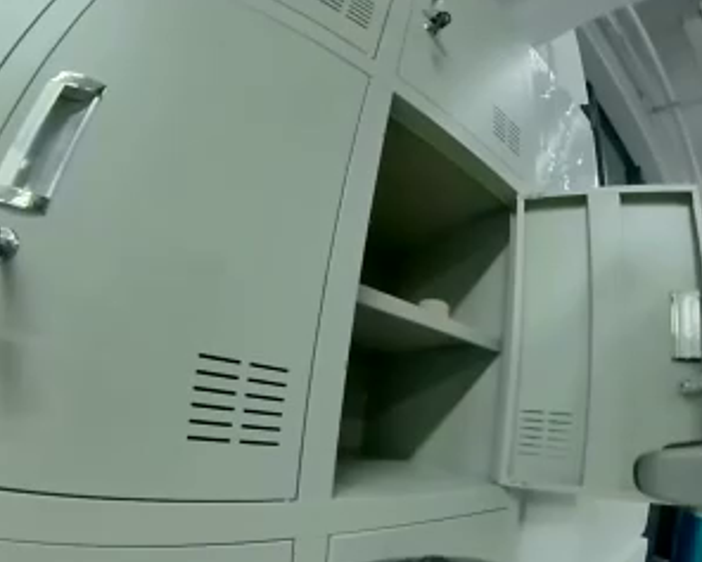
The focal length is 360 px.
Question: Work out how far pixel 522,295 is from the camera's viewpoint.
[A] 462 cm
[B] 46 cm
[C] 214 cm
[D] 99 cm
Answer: B

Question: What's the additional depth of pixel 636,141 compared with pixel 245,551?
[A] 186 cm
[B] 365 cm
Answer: B

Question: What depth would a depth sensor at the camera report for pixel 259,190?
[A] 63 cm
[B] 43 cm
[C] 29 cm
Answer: C

